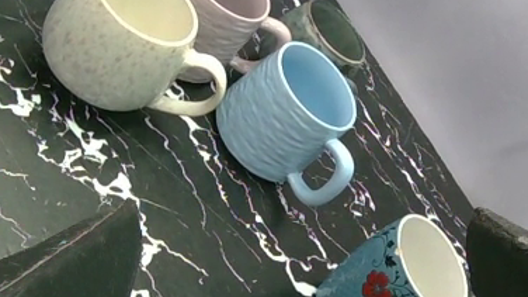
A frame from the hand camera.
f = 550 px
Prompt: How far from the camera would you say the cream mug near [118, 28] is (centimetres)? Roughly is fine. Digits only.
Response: 34

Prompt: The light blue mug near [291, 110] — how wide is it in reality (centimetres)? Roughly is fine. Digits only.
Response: 12

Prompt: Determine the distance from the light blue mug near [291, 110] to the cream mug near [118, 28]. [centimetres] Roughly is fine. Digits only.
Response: 15

